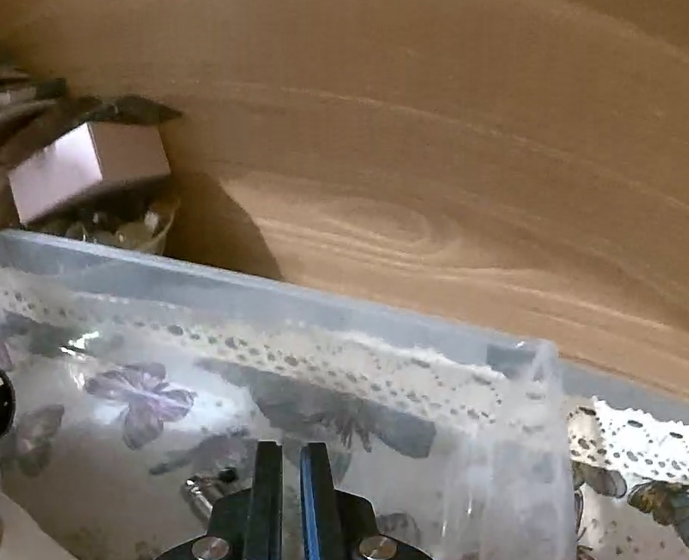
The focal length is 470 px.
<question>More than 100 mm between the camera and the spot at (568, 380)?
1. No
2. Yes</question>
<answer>2</answer>
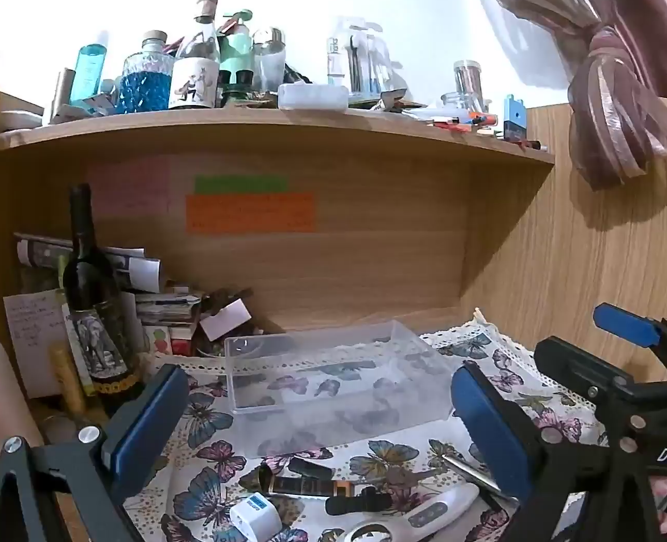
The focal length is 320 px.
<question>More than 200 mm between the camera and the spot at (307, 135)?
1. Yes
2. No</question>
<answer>1</answer>
